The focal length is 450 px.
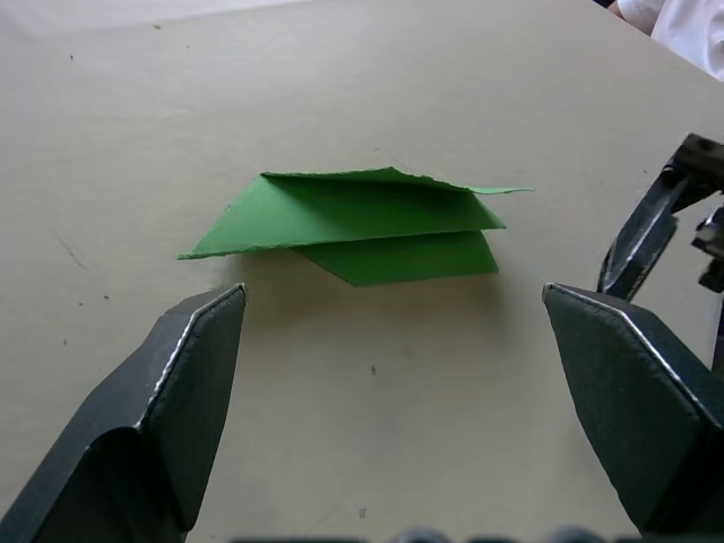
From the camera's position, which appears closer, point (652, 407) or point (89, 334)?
point (652, 407)

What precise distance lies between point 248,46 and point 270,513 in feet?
0.789

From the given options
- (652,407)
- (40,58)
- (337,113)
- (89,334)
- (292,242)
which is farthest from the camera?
(337,113)

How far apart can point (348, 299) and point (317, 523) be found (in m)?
0.080

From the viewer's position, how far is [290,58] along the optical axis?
0.265 metres

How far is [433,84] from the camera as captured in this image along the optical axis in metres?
0.300

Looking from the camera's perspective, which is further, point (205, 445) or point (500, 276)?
point (500, 276)

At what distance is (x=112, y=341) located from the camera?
137 millimetres

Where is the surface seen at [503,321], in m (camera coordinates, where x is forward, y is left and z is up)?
(0.193, -0.061, -0.023)

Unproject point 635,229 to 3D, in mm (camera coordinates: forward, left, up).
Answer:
(158, -97, 14)

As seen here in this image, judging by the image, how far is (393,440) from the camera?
14.5 centimetres

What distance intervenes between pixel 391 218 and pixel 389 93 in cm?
11.9

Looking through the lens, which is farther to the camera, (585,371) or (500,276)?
(500,276)

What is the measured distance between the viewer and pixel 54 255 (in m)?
0.147

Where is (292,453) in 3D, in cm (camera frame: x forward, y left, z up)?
(13.3, 2.1, -5.5)

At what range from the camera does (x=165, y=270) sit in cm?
15.9

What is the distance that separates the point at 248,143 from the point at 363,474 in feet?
0.520

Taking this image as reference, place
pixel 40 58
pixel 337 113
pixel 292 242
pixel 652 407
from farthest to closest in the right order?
pixel 337 113, pixel 40 58, pixel 292 242, pixel 652 407

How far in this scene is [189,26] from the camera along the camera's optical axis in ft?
0.820

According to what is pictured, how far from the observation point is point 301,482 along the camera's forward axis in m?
0.128

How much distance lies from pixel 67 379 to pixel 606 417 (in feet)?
0.448

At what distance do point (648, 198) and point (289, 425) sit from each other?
0.154 metres

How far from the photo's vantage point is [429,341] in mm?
175
